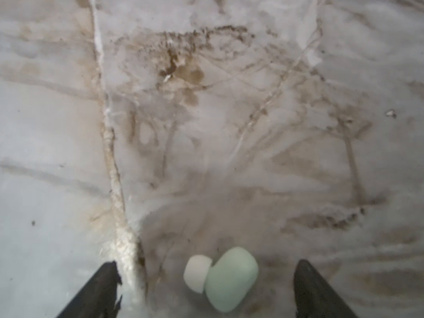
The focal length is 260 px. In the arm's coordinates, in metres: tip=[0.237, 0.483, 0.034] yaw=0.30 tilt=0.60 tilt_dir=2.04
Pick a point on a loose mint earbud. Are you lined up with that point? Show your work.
Loose mint earbud: pixel (230, 279)
Spot straight below the gripper: (204, 271)
Error right in the picture ≈ 0.009 m
Error up in the picture ≈ -0.001 m
Picture right, in the arm's axes = (cos(yaw), sin(yaw)) = (cos(0.30), sin(0.30)) = (0.955, 0.296)
Picture up, in the arm's axes = (-sin(yaw), cos(yaw)) = (-0.296, 0.955)
Move = error right · picture right + error up · picture up = 0.009 · (0.955, 0.296) + (-0.001) · (-0.296, 0.955) = (0.009, 0.002) m
Target = tip + move = (0.237, 0.483) + (0.009, 0.002) = (0.246, 0.485) m
Distance to move = √(0.009² + 0.002²) = 0.009 m
Lined up (within 0.02 m)? 0.009 < 0.02, so yes
